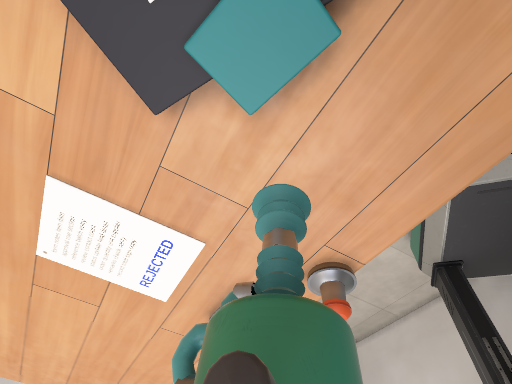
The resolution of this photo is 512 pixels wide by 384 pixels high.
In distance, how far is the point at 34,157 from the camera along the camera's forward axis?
0.354 m

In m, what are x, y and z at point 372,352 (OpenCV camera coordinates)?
(0.730, 1.006, 1.836)

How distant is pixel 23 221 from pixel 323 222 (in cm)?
42.7

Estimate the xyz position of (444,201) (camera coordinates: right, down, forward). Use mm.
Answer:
(221, 11, 344)

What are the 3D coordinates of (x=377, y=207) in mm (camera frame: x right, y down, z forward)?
(148, 19, 357)

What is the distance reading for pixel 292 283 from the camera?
8.8cm

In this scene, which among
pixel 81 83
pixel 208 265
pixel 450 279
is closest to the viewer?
pixel 81 83

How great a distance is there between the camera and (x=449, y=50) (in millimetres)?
250

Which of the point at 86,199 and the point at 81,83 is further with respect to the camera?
the point at 86,199

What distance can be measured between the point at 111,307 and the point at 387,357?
1.748 meters

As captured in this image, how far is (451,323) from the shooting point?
4.888 feet

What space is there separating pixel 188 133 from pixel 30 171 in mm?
219

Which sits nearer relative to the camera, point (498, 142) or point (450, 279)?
point (498, 142)

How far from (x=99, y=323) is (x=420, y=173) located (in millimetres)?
634

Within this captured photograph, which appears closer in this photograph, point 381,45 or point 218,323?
point 218,323

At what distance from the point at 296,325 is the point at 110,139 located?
330 millimetres

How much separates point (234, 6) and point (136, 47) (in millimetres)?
89

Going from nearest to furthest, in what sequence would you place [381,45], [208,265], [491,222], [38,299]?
[381,45] → [208,265] → [38,299] → [491,222]

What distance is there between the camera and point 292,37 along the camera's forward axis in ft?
0.748

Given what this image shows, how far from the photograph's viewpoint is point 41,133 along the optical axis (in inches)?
13.11

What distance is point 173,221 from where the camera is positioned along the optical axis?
400mm

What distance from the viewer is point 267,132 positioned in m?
0.309

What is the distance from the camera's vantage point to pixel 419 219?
363 mm
